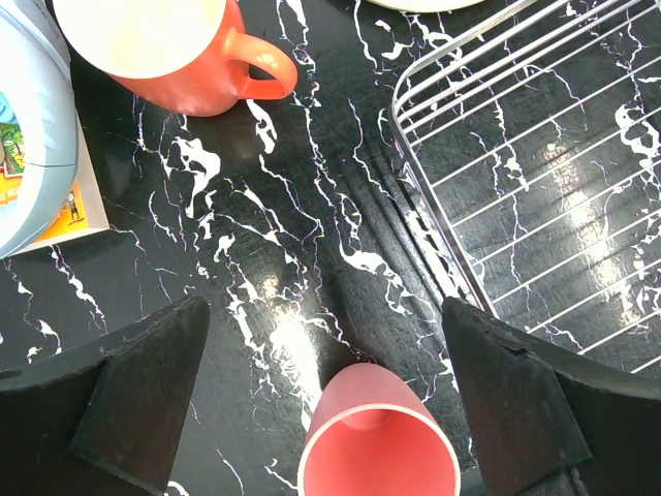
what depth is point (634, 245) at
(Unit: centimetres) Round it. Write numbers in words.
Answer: Twenty-nine centimetres.
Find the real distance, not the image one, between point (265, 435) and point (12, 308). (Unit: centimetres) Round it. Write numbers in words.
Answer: Twenty-one centimetres.
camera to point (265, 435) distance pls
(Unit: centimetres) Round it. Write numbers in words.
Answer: Thirty centimetres.
